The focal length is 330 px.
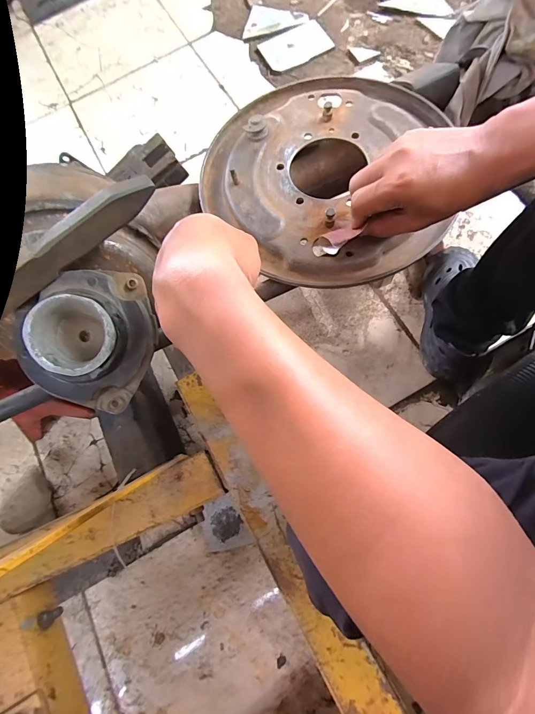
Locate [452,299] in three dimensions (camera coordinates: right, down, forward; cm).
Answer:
(31.1, -9.7, 55.5)

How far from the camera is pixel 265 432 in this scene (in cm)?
14.9

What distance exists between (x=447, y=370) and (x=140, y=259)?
550 mm

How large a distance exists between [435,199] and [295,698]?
733 millimetres

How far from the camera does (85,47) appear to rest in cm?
96.2

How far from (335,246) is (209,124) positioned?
0.784 metres

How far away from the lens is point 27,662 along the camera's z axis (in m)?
0.426

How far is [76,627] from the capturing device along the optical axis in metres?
0.569

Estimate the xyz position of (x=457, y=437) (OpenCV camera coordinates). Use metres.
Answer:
(0.257, 0.109, 0.445)

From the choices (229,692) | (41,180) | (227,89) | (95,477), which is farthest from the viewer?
(227,89)

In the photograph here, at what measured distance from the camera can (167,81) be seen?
0.913 m

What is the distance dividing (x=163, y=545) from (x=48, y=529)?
0.208 metres

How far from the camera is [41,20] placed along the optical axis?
980mm

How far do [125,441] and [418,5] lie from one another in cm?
133.4

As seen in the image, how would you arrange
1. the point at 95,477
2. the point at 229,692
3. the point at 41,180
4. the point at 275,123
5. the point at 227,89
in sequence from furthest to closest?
the point at 227,89, the point at 95,477, the point at 229,692, the point at 275,123, the point at 41,180

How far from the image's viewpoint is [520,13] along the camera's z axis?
15.00 inches

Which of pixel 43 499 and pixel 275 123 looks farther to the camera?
pixel 43 499

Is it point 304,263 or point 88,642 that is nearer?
point 304,263

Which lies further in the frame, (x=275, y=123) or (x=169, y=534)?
(x=169, y=534)

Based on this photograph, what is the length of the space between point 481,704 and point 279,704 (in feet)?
2.024

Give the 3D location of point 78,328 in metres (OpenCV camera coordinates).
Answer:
(-0.187, -0.028, 0.325)

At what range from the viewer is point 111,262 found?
1.196ft

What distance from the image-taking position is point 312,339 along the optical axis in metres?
0.711
